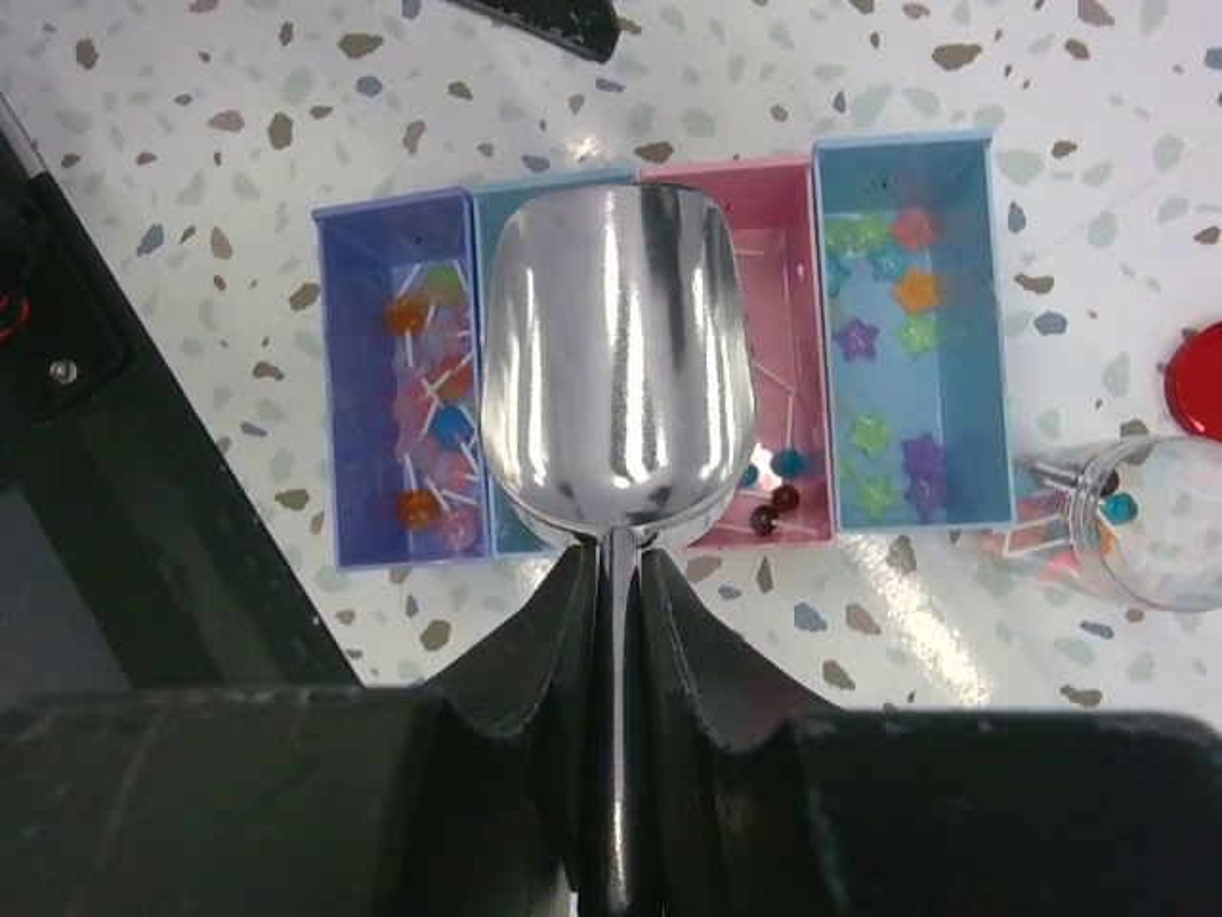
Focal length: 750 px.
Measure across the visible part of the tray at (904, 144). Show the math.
Real size ≈ 18.1 cm
Edges: (901, 136), (926, 525)
Size in the image = √((926 - 901)² + (525 - 136)²) = 390 px
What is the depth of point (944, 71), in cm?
38.8
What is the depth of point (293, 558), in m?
0.41
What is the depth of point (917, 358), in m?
0.38
